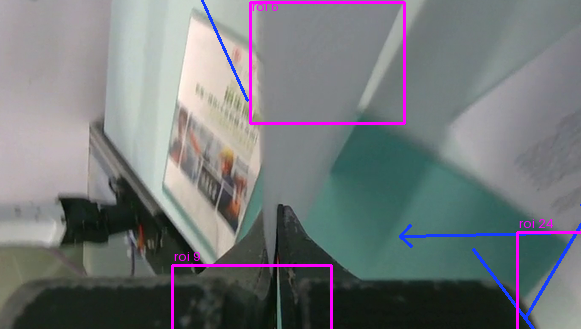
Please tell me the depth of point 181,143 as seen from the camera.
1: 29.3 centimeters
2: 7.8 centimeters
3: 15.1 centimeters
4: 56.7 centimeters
4
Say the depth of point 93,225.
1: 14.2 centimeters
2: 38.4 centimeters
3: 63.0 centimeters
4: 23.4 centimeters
3
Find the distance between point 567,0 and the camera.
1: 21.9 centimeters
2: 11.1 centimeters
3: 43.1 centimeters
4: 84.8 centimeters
1
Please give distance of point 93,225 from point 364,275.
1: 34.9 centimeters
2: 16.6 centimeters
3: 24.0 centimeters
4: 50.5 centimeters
4
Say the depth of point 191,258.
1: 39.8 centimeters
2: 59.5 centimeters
2
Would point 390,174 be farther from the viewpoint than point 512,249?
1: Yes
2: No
1
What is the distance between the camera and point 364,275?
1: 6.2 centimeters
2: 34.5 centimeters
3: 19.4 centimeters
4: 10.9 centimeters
2
